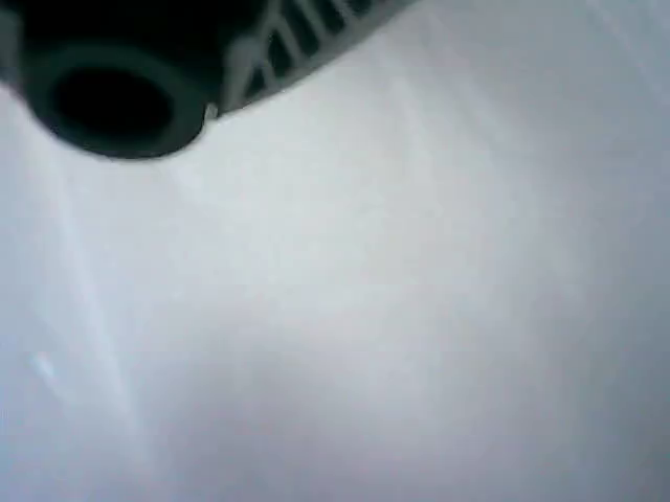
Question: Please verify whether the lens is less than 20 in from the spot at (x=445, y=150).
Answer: yes

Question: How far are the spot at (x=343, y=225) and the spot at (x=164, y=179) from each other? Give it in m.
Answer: ~0.071 m

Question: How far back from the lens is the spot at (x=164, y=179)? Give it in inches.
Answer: ~7.2 in

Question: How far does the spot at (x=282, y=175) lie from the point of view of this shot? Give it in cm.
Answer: ~18.0 cm

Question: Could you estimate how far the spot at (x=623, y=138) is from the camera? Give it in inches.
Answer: ~6.5 in

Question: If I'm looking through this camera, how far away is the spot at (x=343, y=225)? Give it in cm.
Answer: ~18.8 cm

